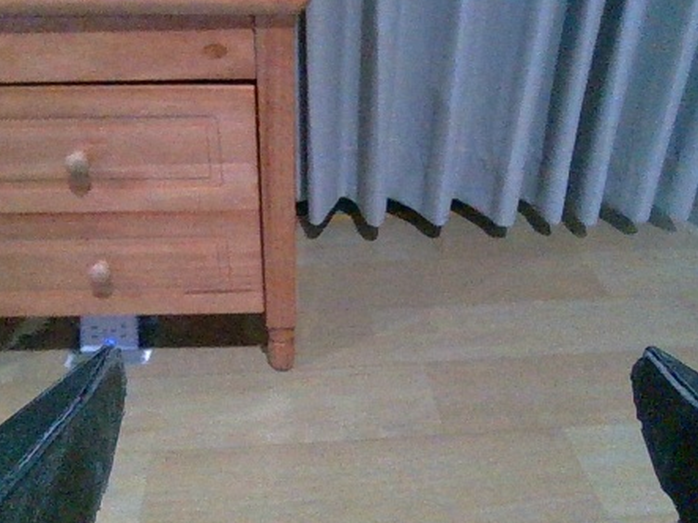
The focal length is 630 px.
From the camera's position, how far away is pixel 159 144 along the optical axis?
2.186 feet

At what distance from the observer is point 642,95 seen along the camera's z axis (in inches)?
39.82

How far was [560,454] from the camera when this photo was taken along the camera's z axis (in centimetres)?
80.2

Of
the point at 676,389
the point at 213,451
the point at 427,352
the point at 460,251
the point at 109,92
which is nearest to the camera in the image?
the point at 676,389

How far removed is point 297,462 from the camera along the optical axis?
2.535 ft

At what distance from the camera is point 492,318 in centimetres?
102.7

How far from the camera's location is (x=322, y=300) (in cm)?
104.9

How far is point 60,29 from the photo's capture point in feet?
1.946

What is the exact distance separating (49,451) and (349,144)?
96.2cm

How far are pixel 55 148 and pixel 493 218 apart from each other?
2.301 feet

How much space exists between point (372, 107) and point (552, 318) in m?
0.446

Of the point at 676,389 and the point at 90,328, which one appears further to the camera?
the point at 90,328

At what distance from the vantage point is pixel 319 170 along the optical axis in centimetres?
100.4

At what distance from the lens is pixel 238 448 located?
786 millimetres

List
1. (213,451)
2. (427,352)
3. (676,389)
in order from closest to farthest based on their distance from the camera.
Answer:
(676,389) → (213,451) → (427,352)

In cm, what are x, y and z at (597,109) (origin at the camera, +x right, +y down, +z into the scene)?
(39.7, -24.4, 100.5)

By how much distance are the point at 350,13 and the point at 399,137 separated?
0.220 m

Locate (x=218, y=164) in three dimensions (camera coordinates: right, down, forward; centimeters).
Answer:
(-14.6, -10.8, 69.0)

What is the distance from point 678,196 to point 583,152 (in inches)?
7.60

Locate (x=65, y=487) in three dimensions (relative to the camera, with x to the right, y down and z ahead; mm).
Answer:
(-37, 30, 82)

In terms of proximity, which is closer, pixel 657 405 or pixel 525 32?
pixel 657 405

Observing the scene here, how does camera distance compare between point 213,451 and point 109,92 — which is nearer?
point 109,92
